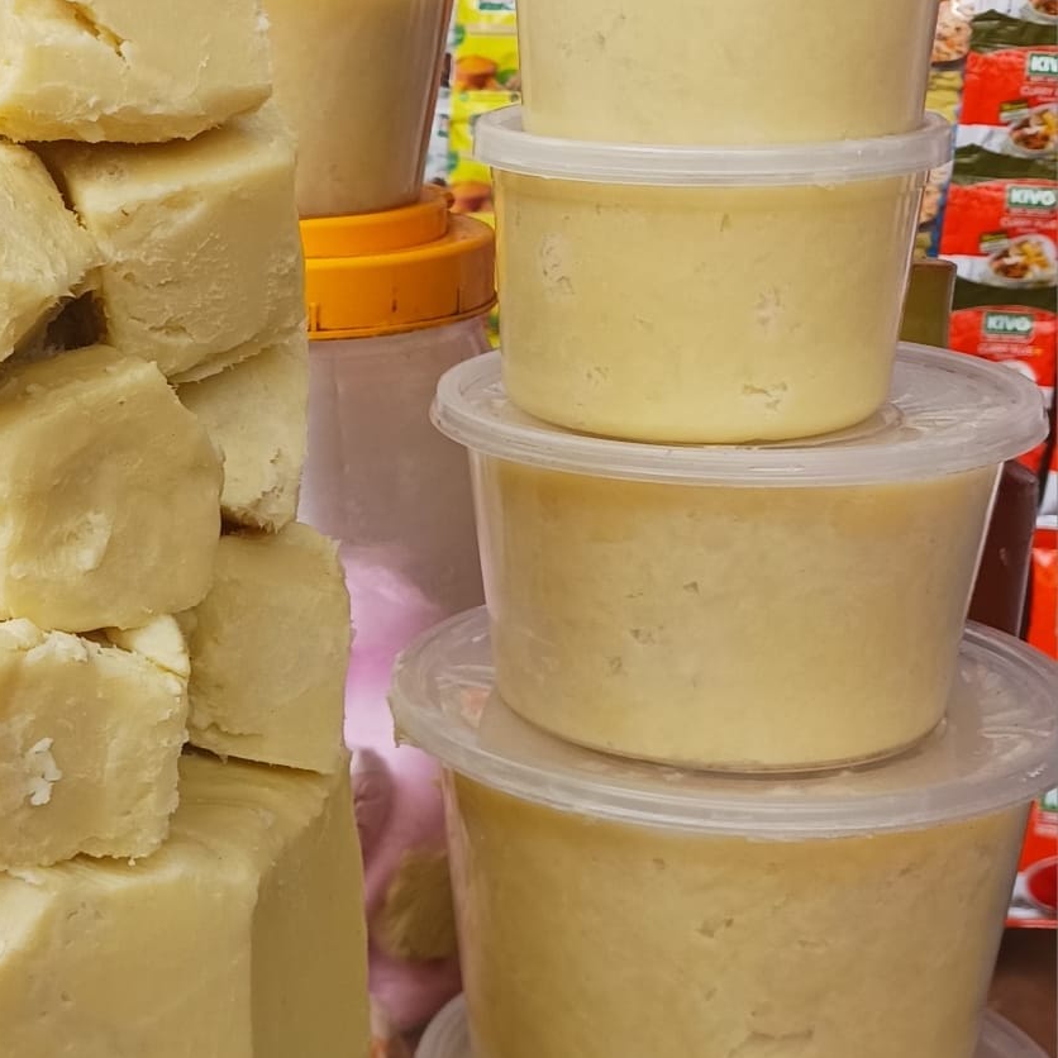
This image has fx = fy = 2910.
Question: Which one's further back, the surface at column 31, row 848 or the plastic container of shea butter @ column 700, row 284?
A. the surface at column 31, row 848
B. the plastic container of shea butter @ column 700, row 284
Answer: B

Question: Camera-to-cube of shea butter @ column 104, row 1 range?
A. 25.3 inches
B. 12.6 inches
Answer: A

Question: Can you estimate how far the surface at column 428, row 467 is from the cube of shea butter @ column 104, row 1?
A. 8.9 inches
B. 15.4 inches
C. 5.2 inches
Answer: B

